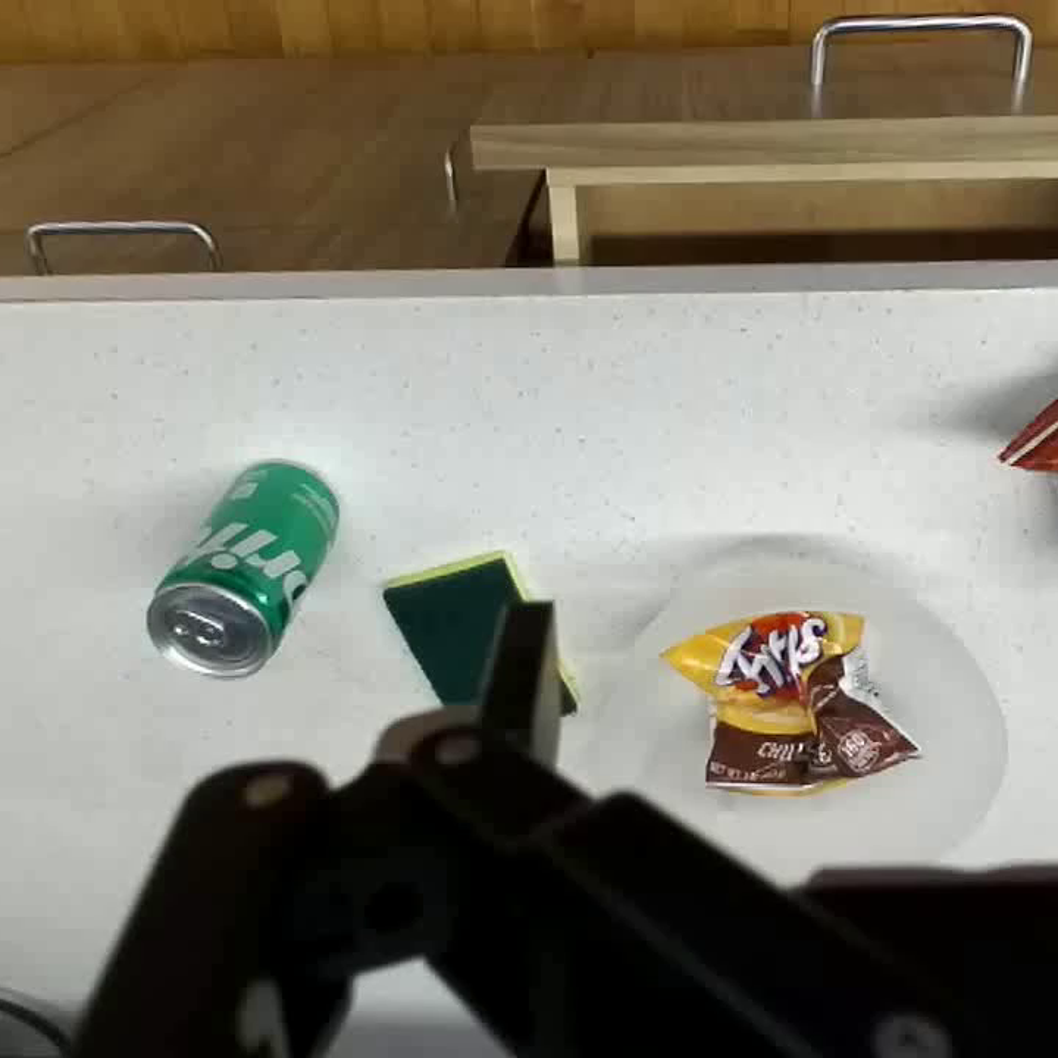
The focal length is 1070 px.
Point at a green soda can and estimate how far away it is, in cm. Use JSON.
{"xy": [227, 597], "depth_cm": 45.3}
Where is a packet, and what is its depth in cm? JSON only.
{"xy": [807, 736], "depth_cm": 56.7}
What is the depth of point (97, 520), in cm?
56.1
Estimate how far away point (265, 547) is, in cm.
47.8
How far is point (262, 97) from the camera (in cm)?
100.8
